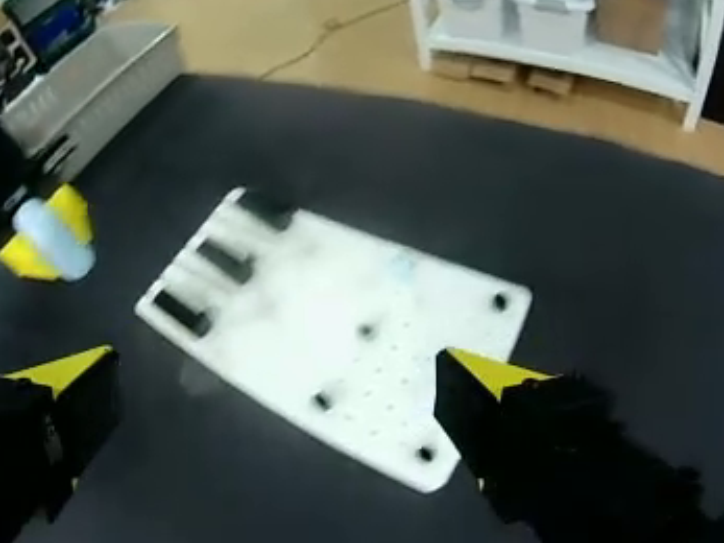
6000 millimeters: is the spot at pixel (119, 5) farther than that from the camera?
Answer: No.
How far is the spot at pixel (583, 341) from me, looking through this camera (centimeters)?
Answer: About 29.4 centimeters from the camera.
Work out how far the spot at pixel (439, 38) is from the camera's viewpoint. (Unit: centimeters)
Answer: About 157.6 centimeters from the camera.
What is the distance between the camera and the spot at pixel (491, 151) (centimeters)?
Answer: The spot at pixel (491, 151) sits about 40.5 centimeters away.
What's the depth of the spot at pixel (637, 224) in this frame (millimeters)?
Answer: It's 331 millimeters away.
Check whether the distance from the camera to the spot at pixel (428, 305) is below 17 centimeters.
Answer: No.
